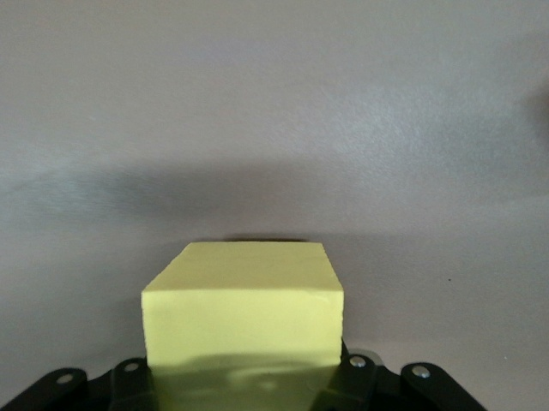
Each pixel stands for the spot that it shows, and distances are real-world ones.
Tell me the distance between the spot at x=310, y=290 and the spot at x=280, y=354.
2.3 centimeters
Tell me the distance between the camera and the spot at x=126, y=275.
18.3 centimeters
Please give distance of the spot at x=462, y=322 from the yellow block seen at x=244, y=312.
13.9 centimeters
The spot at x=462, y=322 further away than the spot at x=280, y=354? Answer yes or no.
Yes
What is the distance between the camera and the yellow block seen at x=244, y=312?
10.4 centimeters
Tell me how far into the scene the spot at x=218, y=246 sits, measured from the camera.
15.7 centimeters
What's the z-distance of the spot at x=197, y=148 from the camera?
17.3 centimeters
